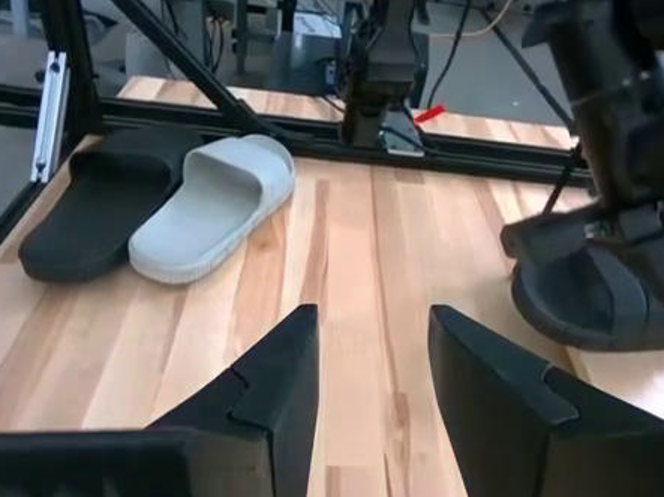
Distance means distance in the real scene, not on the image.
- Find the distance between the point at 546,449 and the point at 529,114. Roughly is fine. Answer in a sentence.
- My estimate is 3177 mm.
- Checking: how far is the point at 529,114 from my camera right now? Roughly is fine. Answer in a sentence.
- The depth is 2896 mm.
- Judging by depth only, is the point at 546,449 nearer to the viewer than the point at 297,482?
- Yes
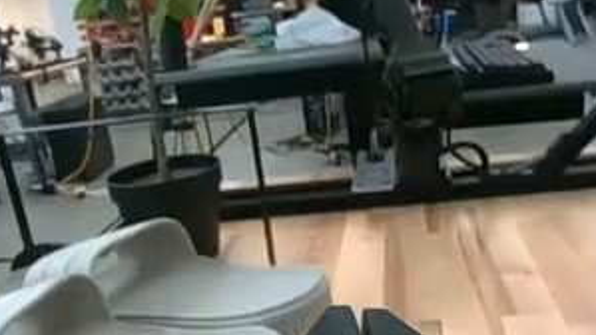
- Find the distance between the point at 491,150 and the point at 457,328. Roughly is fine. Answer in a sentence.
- My estimate is 309 mm.
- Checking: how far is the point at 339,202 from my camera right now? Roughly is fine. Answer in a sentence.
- The depth is 613 mm.
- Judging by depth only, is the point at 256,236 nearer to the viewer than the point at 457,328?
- No
